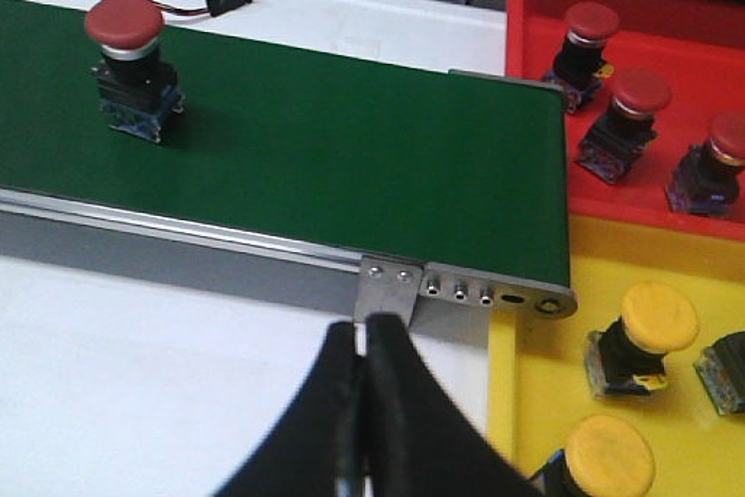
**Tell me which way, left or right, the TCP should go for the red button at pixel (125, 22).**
It's left for the red button at pixel (125, 22).

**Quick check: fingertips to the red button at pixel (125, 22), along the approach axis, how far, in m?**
About 0.264 m.

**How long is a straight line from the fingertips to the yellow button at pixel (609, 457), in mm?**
The fingertips are 235 mm from the yellow button at pixel (609, 457).

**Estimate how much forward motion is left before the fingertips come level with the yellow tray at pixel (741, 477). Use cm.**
Close to 20.5 cm.

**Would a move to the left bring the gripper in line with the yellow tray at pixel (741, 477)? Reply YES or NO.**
NO.

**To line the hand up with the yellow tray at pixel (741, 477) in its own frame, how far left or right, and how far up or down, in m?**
To line the gripper up with the yellow tray at pixel (741, 477) in its own frame, it should move 0.198 m to the right and 0.211 m down.

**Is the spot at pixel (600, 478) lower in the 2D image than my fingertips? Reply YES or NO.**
YES.

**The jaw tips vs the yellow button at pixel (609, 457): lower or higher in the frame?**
The jaw tips are higher in the frame.

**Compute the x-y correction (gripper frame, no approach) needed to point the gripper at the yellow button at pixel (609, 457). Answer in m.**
In gripper coordinates, pointing the fingers straight at the yellow button at pixel (609, 457) calls for a shift of 0.103 m to the right and 0.149 m down.

